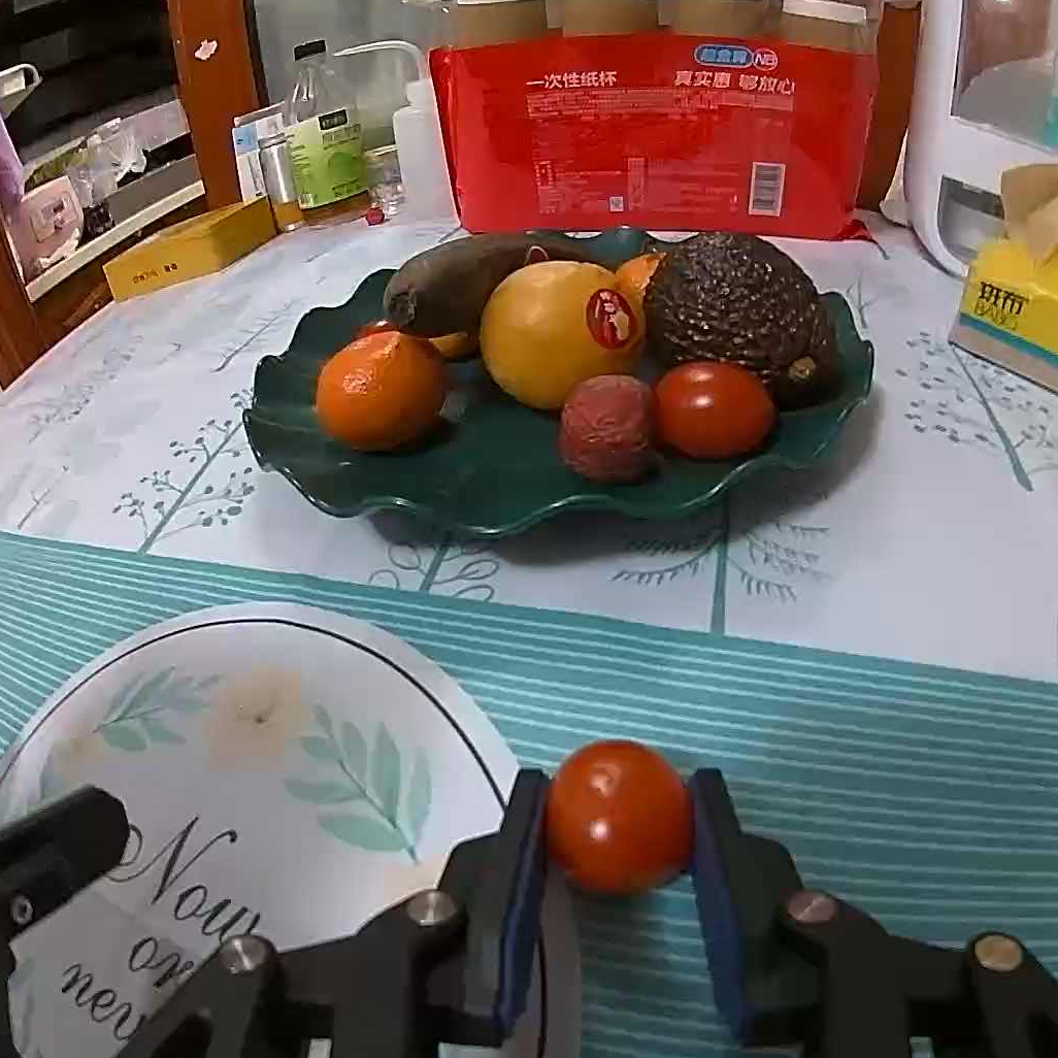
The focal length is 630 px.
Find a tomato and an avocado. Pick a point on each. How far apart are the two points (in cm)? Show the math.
Tomato: at (617, 808), depth ≈ 10.4 cm
Avocado: at (726, 297), depth ≈ 17.9 cm
Difference in the image plane ≈ 13.9 cm
Depth difference = 17.9 - 10.4 = 7.5 cm
Total distance = √(difference in the image plane² + depth difference²) = √(13.9² + 7.5²) = 15.8 cm
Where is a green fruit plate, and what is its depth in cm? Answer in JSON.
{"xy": [486, 473], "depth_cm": 19.2}
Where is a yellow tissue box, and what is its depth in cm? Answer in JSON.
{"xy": [210, 241], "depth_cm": 40.2}
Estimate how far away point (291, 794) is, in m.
0.131
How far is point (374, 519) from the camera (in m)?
0.189
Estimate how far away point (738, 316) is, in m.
0.177
